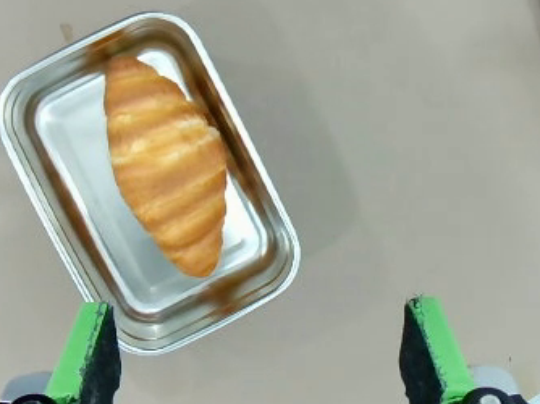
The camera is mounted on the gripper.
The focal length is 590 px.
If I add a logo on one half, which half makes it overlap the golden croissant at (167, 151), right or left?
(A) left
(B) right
(A) left
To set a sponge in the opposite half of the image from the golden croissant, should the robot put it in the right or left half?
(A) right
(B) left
(A) right
